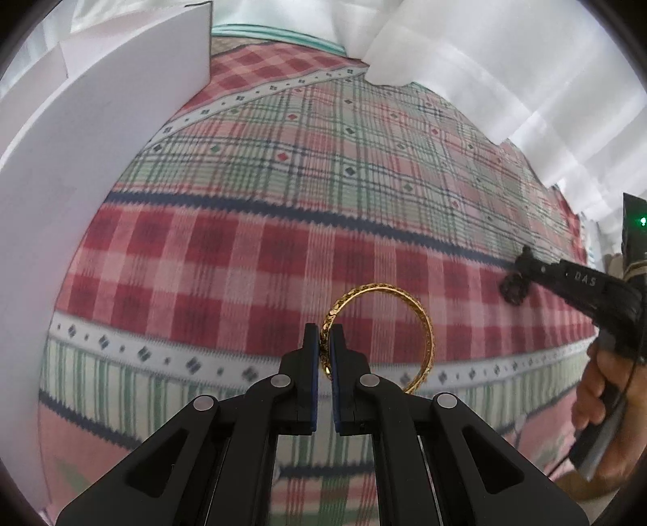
Distance from camera to pixel 163,382: does it exceed 0.07 m? Write 1 for yes and 0 for no.
1
Estimate the real-world distance between pixel 459,431 and pixel 163,319. (Unit: meters)
0.148 m
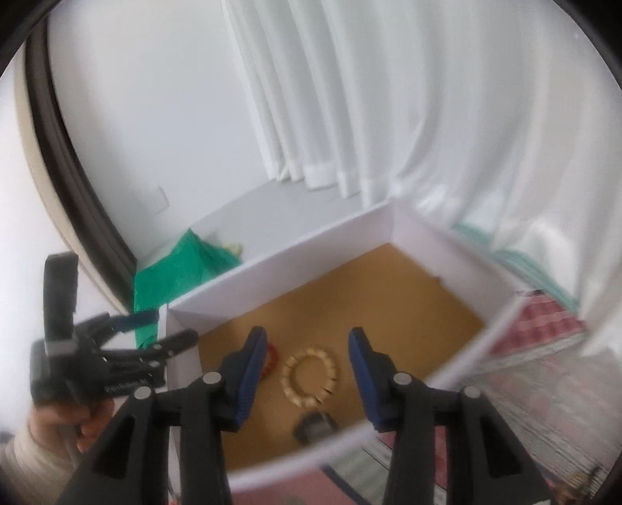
Distance from camera to pixel 482,207: does it exceed 0.2 m? Write 1 for yes and 0 for no.
1
Estimate the real-world distance between pixel 482,207 and pixel 475,285. (Unit: meters)
0.198 m
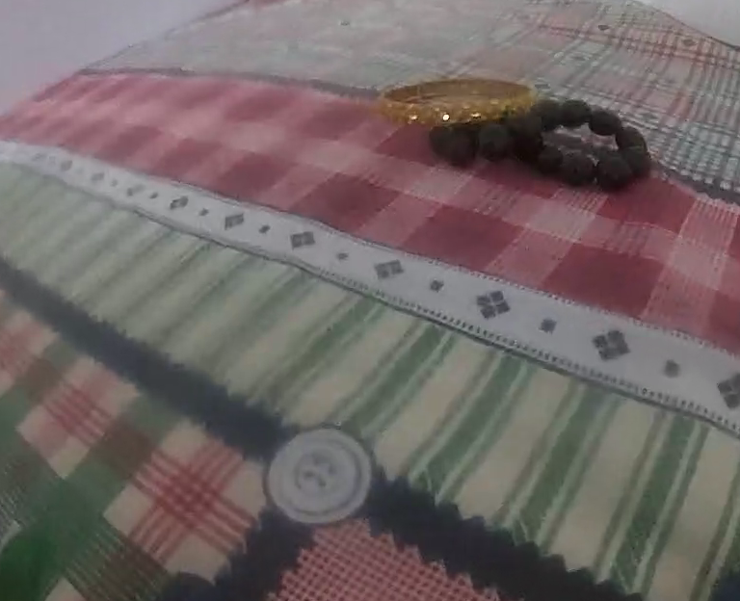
Distance from camera to pixel 105,304: does it exceed 0.3 m? Write 1 for yes and 0 for no.
0
Estimate the real-world distance between pixel 105,304 and pixel 131,208. (Unit: meters)
0.058 m
